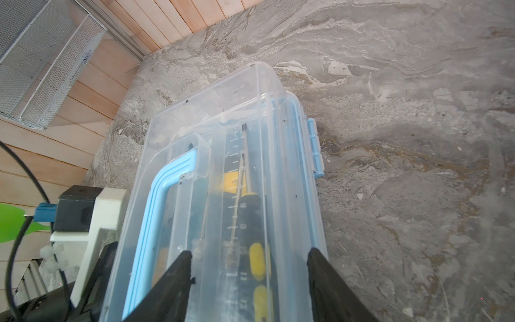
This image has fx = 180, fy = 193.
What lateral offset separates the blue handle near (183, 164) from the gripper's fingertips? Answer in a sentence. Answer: The lateral move that lines the hand up with the blue handle near (183, 164) is 5.4 cm to the left.
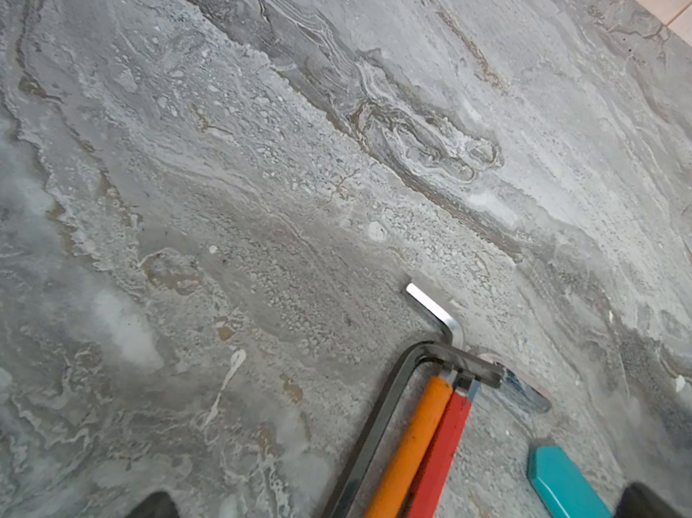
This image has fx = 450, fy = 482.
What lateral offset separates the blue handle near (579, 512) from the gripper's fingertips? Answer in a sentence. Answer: The lateral move that lines the hand up with the blue handle near (579, 512) is 8.6 cm to the right.
